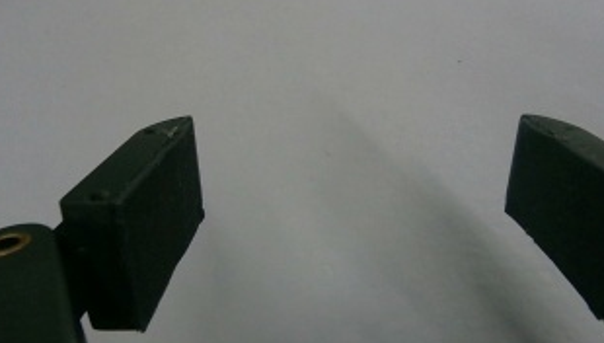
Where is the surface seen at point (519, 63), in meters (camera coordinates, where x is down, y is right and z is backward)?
(-0.039, 0.077, -0.145)

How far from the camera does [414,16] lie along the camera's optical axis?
0.17m

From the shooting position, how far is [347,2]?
177mm

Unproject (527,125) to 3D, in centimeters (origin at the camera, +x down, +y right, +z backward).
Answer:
(-1.0, 4.9, -8.9)

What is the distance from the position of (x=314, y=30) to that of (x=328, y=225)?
0.09 metres

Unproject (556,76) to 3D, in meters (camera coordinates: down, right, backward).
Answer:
(-0.032, 0.087, -0.139)

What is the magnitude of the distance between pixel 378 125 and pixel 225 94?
66mm

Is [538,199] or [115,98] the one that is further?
[115,98]

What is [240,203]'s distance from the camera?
0.15 meters

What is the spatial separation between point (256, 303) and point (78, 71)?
0.14m

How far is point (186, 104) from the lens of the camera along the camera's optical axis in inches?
7.05

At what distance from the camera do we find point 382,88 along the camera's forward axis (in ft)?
0.51

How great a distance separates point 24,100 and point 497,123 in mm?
212

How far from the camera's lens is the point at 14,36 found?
0.23 m

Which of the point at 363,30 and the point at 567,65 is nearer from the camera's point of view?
the point at 567,65

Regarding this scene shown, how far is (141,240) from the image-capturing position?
2.97 inches

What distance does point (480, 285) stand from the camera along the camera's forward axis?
122mm

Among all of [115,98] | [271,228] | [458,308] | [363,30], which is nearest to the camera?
[458,308]

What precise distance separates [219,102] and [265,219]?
0.06 m

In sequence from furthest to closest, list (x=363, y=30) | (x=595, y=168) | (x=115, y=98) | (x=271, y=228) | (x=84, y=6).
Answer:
1. (x=84, y=6)
2. (x=115, y=98)
3. (x=363, y=30)
4. (x=271, y=228)
5. (x=595, y=168)

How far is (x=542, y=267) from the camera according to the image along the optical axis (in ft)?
0.39

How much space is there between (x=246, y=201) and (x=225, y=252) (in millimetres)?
19

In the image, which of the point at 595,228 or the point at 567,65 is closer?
the point at 595,228
